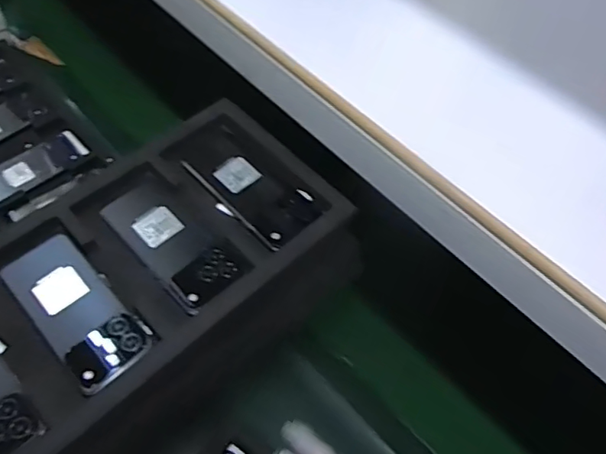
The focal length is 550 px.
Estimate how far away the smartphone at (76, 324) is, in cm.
52.3
